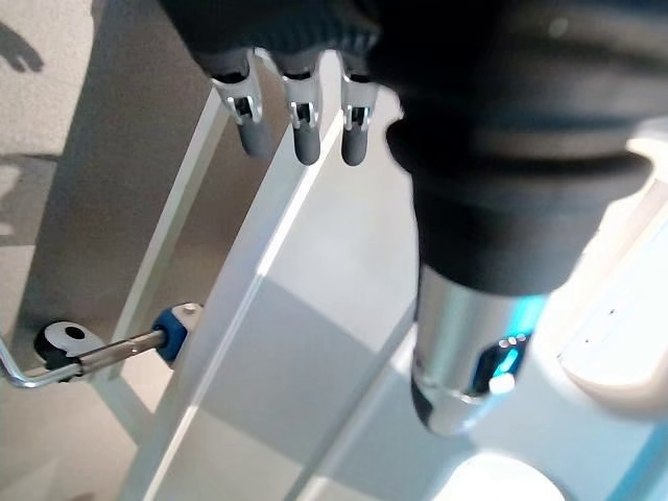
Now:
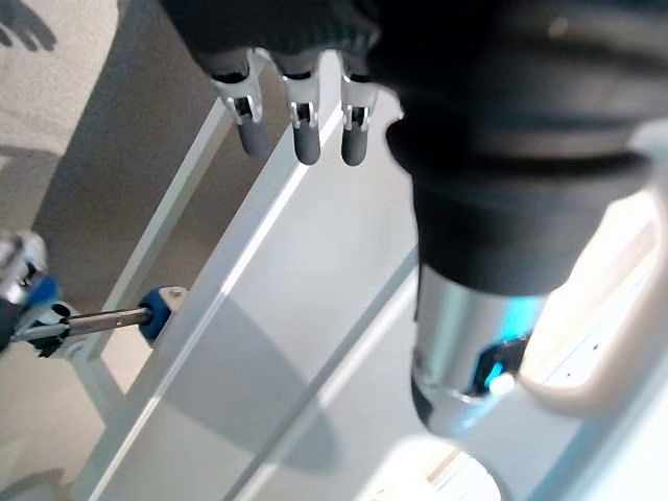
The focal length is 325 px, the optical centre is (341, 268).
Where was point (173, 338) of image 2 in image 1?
[194, 361]
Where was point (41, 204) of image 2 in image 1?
[39, 229]
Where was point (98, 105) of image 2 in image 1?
[84, 121]
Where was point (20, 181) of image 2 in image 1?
[15, 208]
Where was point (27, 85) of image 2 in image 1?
[9, 107]
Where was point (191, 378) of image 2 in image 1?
[217, 403]
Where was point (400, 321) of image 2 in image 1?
hidden
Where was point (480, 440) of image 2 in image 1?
[540, 452]
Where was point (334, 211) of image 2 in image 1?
[352, 215]
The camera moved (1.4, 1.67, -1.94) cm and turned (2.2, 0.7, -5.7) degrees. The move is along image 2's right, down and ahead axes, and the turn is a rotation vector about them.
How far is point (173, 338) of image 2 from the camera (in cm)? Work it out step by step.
In image 1: (194, 361)
Lens distortion: small
Without the rotation = (194, 361) rotated by (-2.2, -0.7, 5.7) degrees = (178, 360)
Parallax in y = 360 − 338 = 22 px
Pixels from centre = 360 − 268 = 92 px
Depth = (focal length × move down − pixels from centre × move ahead) / parallax = (325 × 1.67 − 92 × (-1.94)) / 22 = (542.75 − (-178.48)) / 22 = 721.23 / 22 = 32.8 cm
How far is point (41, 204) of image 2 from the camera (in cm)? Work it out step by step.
In image 1: (39, 229)
Lens distortion: small
Without the rotation = (39, 229) rotated by (-2.2, -0.7, 5.7) degrees = (38, 211)
Parallax in y = 211 − 204 = 7 px, too small to triangulate
Estimated depth ≈ 58.9 cm
